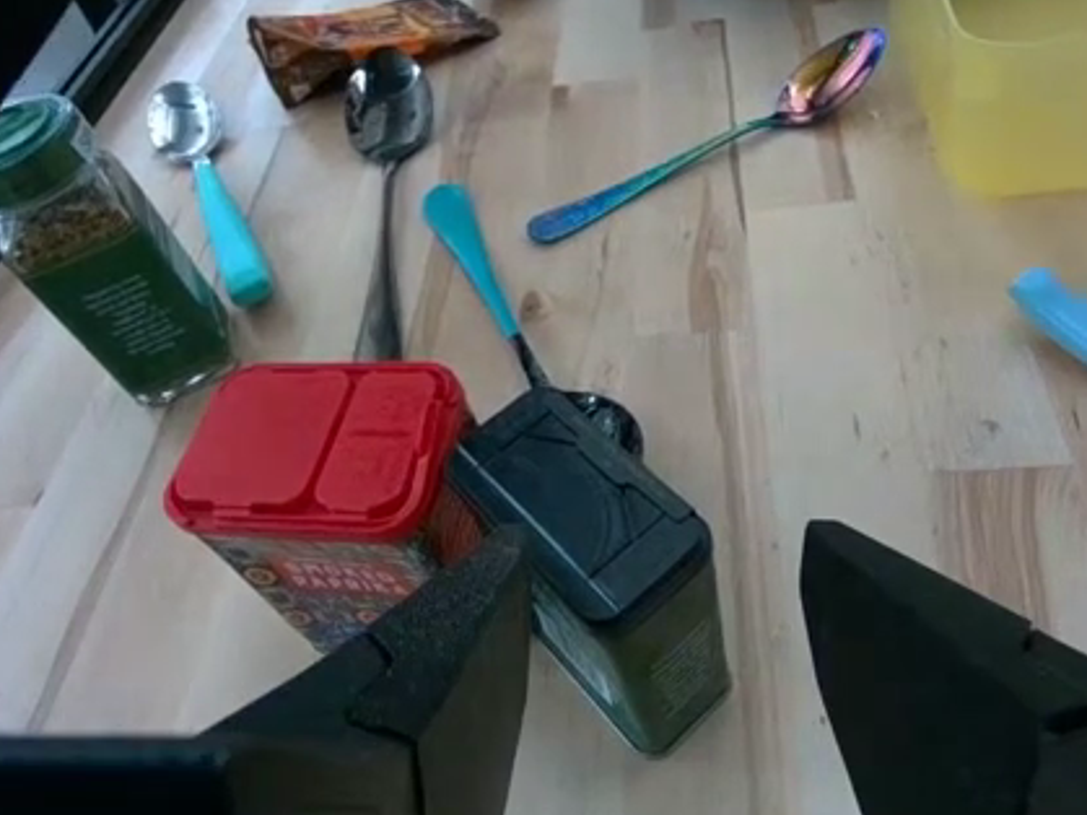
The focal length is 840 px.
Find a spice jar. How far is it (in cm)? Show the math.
Position in the image: (86, 255)
Edges: (37, 294), (152, 205)
Size in pixels = sqrt((152 - 37)**2 + (294 - 205)**2) = 145 px
Actual size ~ 4.7 cm
Depth = focal length * actual size / size in pixels = 840 * 4.7 / 145 = 27.2 cm
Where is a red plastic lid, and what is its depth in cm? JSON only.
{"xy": [320, 437], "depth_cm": 19.2}
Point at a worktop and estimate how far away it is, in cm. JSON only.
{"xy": [844, 325], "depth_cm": 29.2}
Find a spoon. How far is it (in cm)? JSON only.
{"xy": [823, 81], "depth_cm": 35.8}
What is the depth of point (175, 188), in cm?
42.2
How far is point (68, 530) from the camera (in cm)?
29.5
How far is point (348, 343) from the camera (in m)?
0.330
